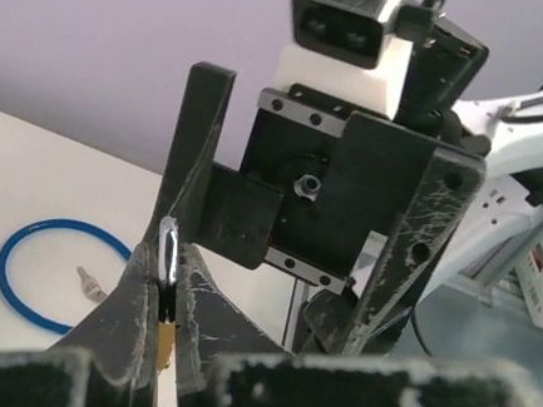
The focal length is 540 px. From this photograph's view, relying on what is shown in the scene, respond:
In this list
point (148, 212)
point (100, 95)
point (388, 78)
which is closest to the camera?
point (388, 78)

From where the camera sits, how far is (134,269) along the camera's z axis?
0.119 meters

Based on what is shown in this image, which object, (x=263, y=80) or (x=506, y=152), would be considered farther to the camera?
(x=263, y=80)

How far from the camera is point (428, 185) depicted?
233 millimetres

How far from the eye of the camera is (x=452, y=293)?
2.967 feet

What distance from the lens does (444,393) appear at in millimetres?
36

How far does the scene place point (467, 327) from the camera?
33.81 inches

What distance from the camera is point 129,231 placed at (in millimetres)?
761

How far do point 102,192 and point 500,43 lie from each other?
23.00 inches

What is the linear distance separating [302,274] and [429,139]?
0.096 metres

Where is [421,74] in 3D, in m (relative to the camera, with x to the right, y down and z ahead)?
(0.078, -0.069, 0.304)

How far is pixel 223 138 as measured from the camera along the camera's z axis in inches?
34.95

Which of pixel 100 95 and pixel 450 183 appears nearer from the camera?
pixel 450 183

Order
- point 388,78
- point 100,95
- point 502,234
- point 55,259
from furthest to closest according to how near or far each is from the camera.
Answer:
1. point 100,95
2. point 55,259
3. point 502,234
4. point 388,78

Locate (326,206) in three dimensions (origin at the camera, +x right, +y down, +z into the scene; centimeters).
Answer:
(2.5, 0.1, 27.0)

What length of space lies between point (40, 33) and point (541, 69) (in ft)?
2.372

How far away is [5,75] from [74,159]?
21.3 cm

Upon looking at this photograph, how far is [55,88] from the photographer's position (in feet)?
2.857

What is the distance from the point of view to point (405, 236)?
23.4 centimetres

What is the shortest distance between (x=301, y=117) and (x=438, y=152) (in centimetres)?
6.3

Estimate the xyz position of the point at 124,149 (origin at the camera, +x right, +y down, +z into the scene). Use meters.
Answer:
(-0.260, -0.095, 0.925)

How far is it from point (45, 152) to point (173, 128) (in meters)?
0.214

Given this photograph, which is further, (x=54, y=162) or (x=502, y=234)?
(x=54, y=162)
